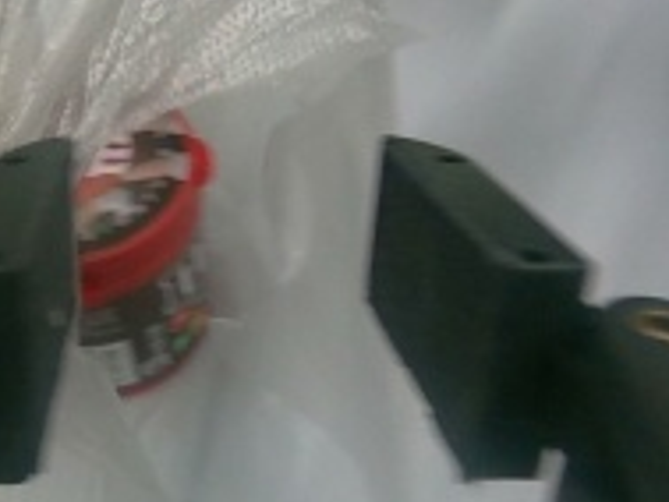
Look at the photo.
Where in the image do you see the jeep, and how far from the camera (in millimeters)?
not in frame
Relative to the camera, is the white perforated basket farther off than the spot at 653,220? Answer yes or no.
not visible
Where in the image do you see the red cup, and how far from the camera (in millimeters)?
143,249, 177 mm
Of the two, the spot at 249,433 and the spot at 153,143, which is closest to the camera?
spot at 153,143
